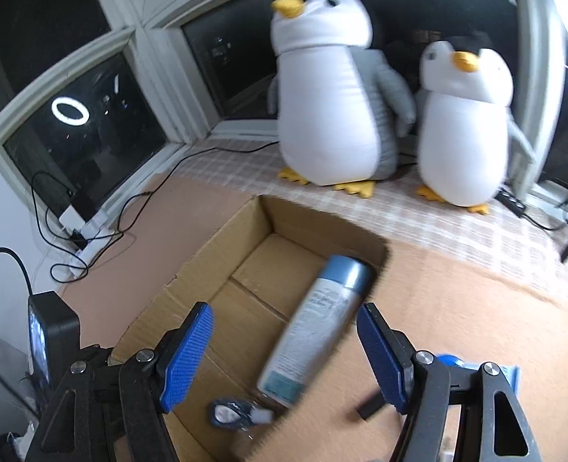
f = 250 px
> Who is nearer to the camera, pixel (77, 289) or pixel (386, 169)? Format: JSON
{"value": "pixel (386, 169)"}
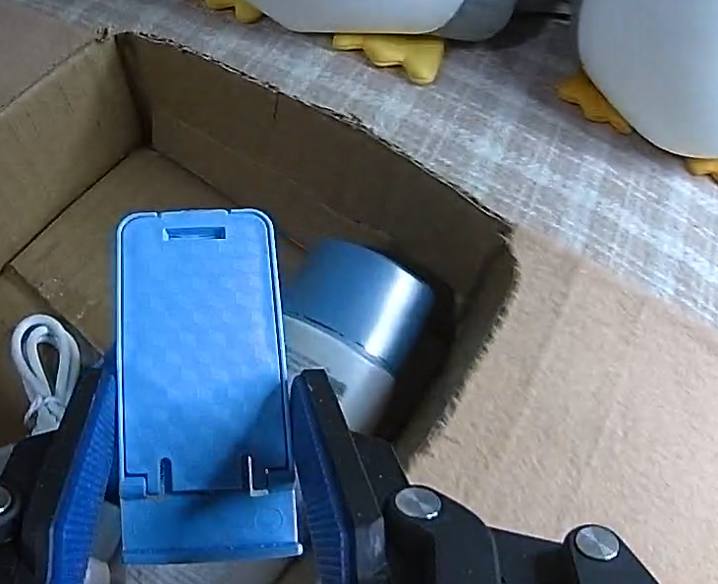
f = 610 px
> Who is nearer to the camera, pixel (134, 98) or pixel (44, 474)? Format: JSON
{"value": "pixel (44, 474)"}
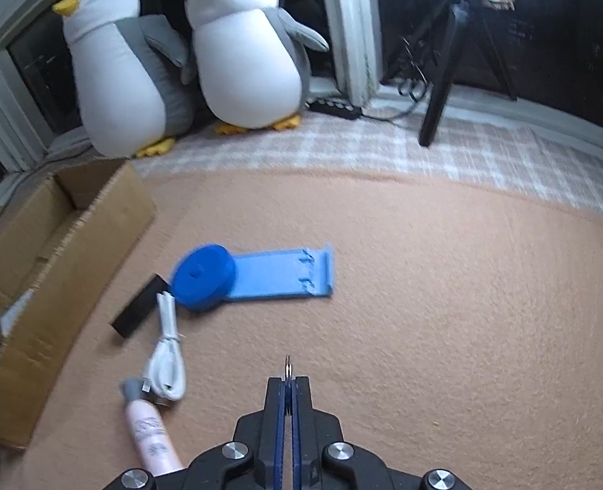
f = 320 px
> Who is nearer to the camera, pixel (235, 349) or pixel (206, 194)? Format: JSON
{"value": "pixel (235, 349)"}
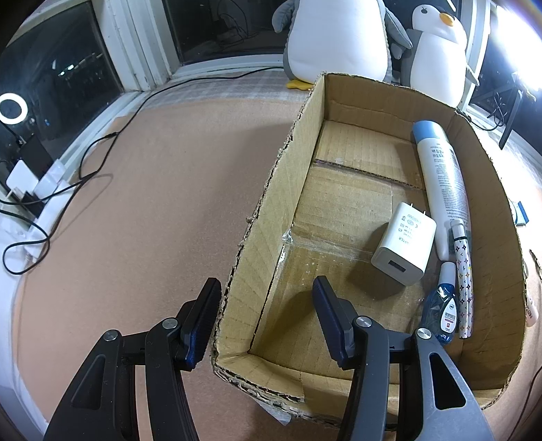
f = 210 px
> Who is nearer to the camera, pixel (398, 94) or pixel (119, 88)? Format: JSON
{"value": "pixel (398, 94)"}
